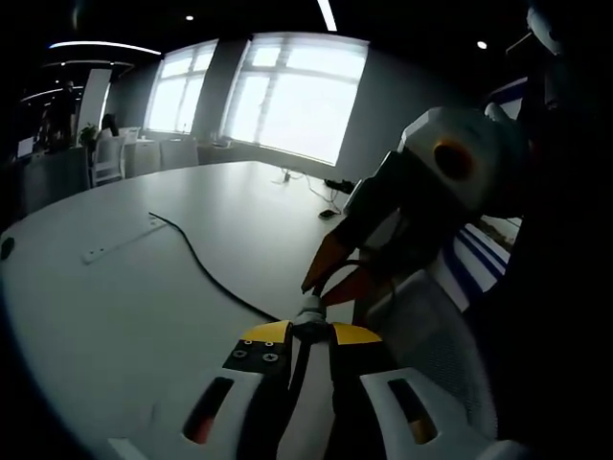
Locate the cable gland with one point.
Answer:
(308, 309)

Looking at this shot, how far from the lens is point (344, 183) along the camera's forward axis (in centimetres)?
175.9

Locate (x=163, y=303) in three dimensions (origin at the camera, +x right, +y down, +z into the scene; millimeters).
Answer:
(-267, 129, 281)

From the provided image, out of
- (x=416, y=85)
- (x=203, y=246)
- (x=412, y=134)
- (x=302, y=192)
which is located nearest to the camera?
(x=412, y=134)

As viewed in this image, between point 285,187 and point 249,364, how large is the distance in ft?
4.23

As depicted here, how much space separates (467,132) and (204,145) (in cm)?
282.2

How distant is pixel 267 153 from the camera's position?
2.46 m

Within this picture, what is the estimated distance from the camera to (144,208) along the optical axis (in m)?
0.54

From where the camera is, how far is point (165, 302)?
11.21 inches

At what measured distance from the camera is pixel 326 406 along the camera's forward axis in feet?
0.68

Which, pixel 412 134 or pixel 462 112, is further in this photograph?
pixel 412 134

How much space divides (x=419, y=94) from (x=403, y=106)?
0.27 m

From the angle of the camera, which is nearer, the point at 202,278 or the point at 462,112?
the point at 462,112

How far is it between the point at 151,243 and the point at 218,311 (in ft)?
0.93

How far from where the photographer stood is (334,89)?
1.99 meters

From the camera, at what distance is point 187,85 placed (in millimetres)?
2419

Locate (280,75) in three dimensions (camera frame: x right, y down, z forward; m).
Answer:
(-0.400, -2.092, 2.089)

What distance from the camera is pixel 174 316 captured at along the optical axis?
0.882 ft
